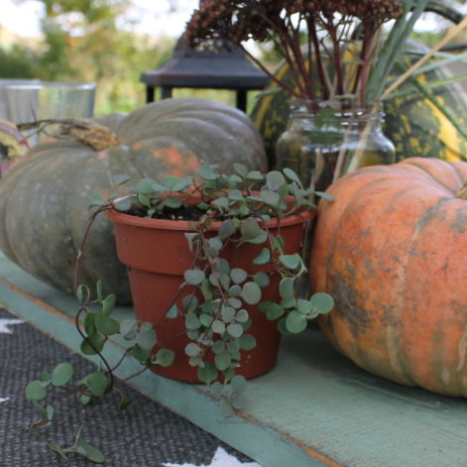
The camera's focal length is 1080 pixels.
What distance is the green pumpkin at (89, 171) from the camera at? Roughly is fine.

approx. 84 cm

Need the farther of the black lantern and the flower arrangement from the camera.

the black lantern

So which is further, the glass mason jar or point (191, 418)?

the glass mason jar

